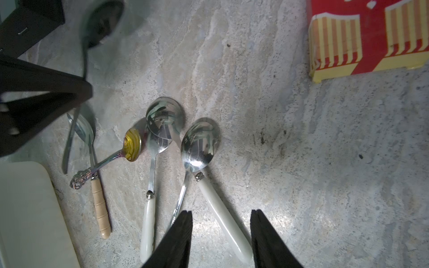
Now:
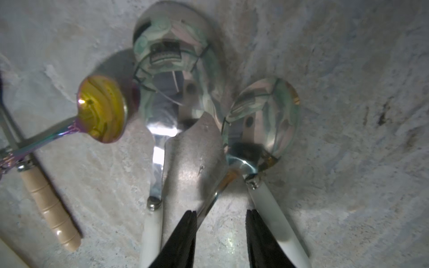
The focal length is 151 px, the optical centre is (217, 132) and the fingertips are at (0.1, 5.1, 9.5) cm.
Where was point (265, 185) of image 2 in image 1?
[210, 183]
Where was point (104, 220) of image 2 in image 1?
[125, 216]
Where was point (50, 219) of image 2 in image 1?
[98, 212]
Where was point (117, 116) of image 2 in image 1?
[138, 145]
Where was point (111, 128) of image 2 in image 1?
[135, 152]
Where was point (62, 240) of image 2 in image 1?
[100, 228]
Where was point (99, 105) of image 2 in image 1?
[131, 141]
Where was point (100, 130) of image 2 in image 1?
[130, 153]
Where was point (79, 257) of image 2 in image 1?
[107, 249]
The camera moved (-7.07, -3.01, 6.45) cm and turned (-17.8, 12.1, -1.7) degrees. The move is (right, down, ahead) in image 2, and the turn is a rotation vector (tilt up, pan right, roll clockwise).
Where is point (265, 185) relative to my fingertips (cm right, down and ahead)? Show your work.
Match in image 1: (210, 183)
Lens distortion: small
Corrected for the turn = (210, 183) rotated by (17.8, -12.1, 1.7) degrees = (177, 134)
Parallax in x = 177 - 265 = -88 px
Pixels from centre = 177 - 217 = -40 px
Depth = (focal length * move right - pixels from centre * move ahead) / parallax = (151 * (-7.07) - (-40) * 6.45) / (-88) = (-1067.57 - (-258)) / (-88) = -809.57 / (-88) = 9.2 cm
Right of the camera = (x - centre x) * depth / focal length = (265 - 217) * 9.2 / 151 = 2.9 cm
Down from the camera = (y - centre y) * depth / focal length = (185 - 132) * 9.2 / 151 = 3.2 cm
Offset = (right, down, depth) - fingertips = (2.9, 3.2, 9.2) - (0.1, 5.1, 9.5) = (2.8, -1.9, -0.3) cm
If I closed now, would that point be between the fingertips? no
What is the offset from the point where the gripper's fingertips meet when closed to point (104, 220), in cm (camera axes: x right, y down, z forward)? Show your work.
Match in image 1: (125, 216)
Lens distortion: small
Corrected for the turn = (125, 216) rotated by (17.8, -12.1, 1.7) degrees = (87, 167)
Parallax in y = 167 - 220 = -53 px
Pixels from centre = 167 - 132 = 35 px
Depth = (focal length * move down - pixels from centre * move ahead) / parallax = (151 * (-3.01) - 35 * 6.45) / (-53) = (-454.51 - 225.75) / (-53) = -680.26 / (-53) = 12.8 cm
Right of the camera: about -9.6 cm
Down from the camera: about 7.0 cm
Offset = (right, down, depth) - fingertips = (-9.6, 7.0, 12.8) - (0.1, 5.1, 9.5) = (-9.7, 1.9, 3.3) cm
If I closed now, would that point be between the fingertips? no
